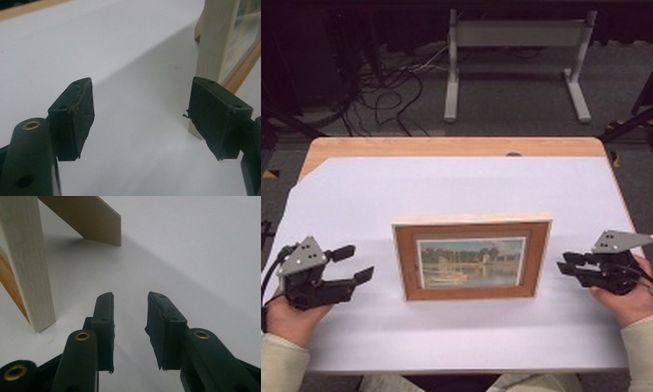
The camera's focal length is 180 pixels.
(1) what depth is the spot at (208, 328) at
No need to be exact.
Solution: Around 15 centimeters
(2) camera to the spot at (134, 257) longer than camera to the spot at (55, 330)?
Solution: Yes
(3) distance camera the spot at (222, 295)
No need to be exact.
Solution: Around 17 centimeters
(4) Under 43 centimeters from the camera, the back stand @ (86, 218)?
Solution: Yes
